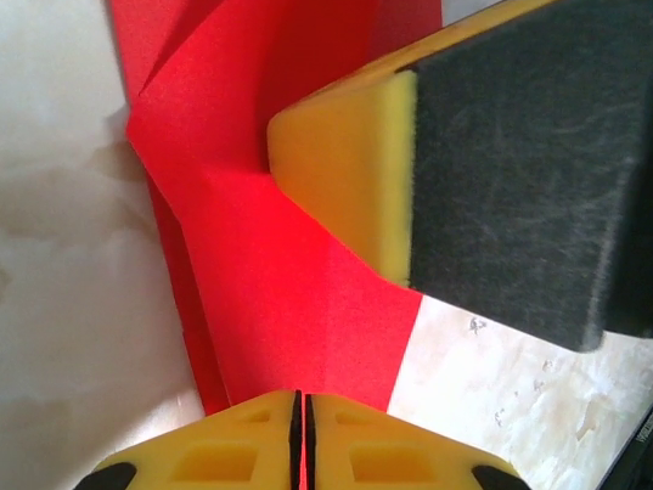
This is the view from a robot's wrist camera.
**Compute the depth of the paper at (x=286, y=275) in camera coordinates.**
~11.4 cm

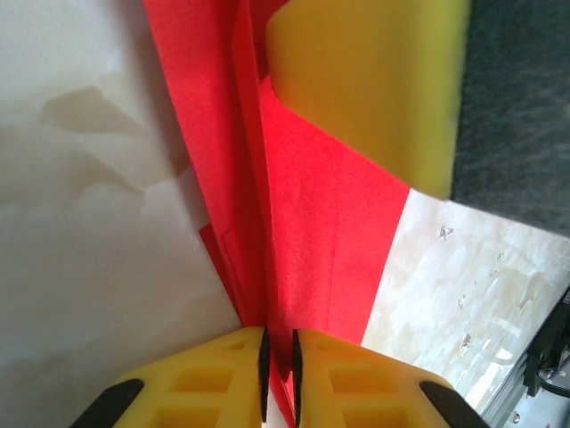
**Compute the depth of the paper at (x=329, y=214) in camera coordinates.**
~9.9 cm

